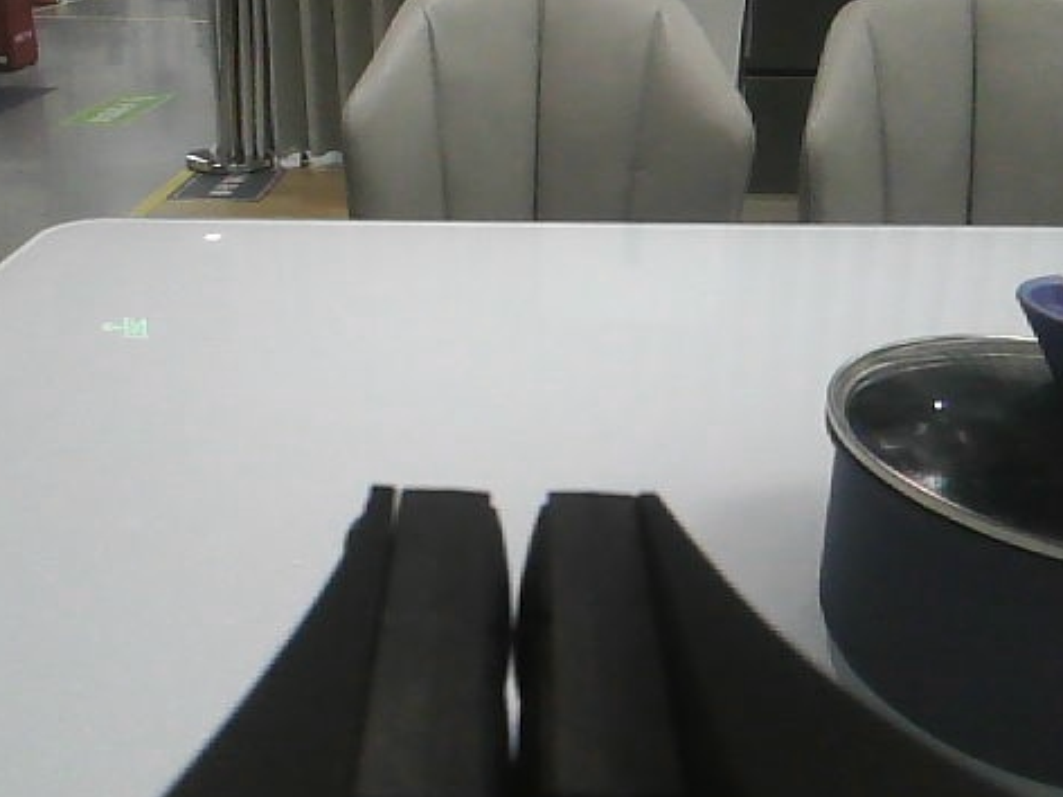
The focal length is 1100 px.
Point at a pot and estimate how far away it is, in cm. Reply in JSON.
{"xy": [1034, 550], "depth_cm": 31.7}
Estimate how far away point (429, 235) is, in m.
0.879
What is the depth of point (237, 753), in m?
0.071
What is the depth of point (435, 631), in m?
0.088
